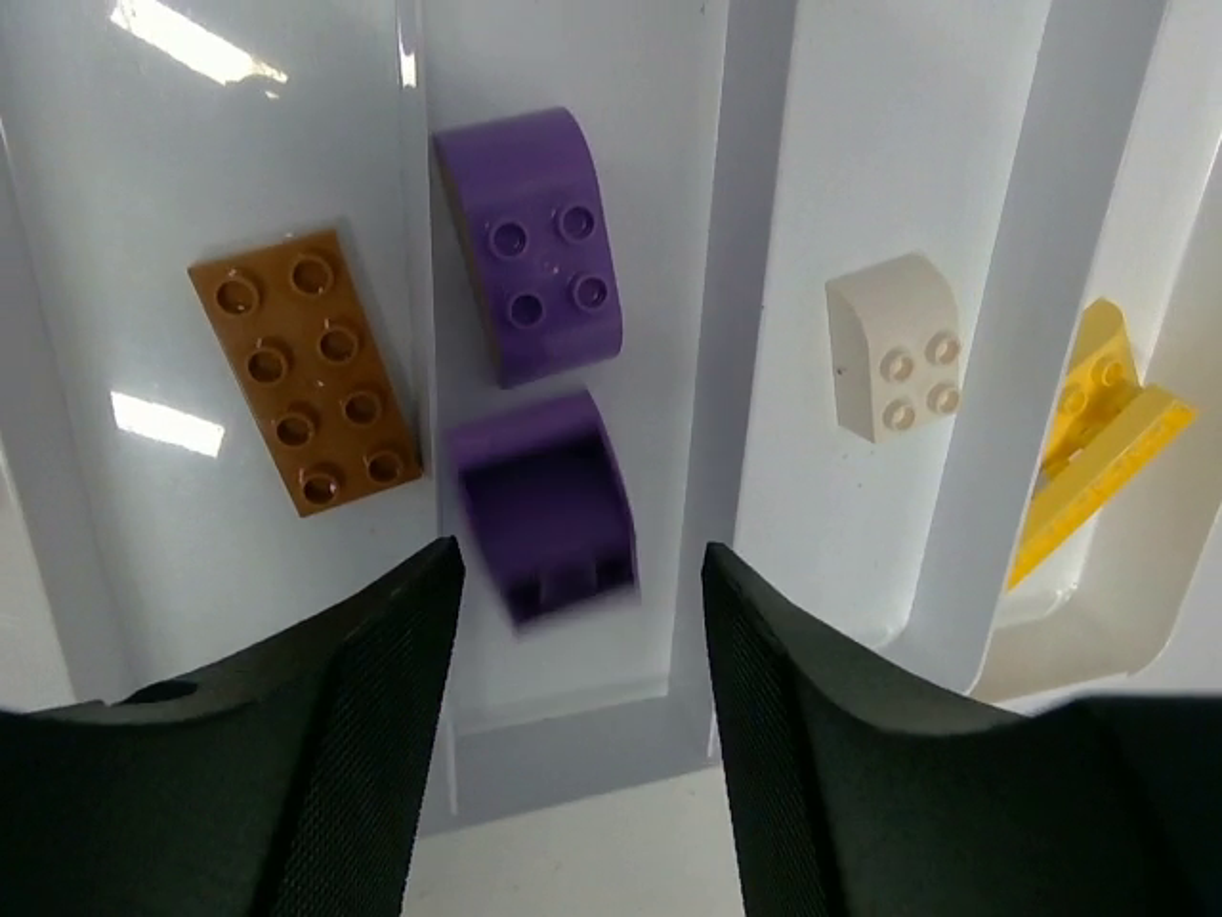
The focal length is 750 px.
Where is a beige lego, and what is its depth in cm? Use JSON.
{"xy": [890, 346], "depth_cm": 21.4}
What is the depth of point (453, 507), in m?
0.20
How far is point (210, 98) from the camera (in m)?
0.15
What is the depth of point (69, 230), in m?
0.15
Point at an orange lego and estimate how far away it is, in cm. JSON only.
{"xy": [308, 367], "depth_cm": 17.2}
